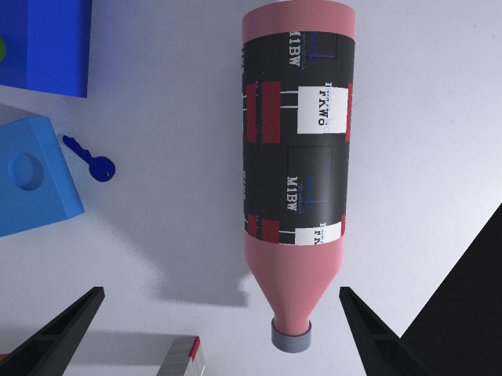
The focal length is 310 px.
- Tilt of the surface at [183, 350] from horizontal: 90°
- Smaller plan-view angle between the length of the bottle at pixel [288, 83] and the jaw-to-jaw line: 89°
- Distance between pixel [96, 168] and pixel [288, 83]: 17.8 cm
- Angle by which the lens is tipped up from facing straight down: 13°
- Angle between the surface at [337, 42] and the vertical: 54°
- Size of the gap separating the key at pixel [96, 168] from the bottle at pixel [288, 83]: 11.5 cm
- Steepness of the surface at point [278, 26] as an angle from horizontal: 19°
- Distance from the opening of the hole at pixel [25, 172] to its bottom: 0.4 cm
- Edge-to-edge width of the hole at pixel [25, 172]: 3.0 cm
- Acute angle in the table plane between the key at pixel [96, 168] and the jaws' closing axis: 41°
